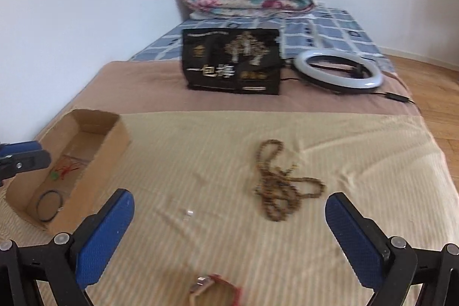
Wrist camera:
Is the black snack bag at pixel column 220, row 59's width bigger than 10 cm? Reply YES or NO. YES
Which is closest to the camera between the black snack bag at pixel column 220, row 59 and the box at pixel column 85, row 143? the box
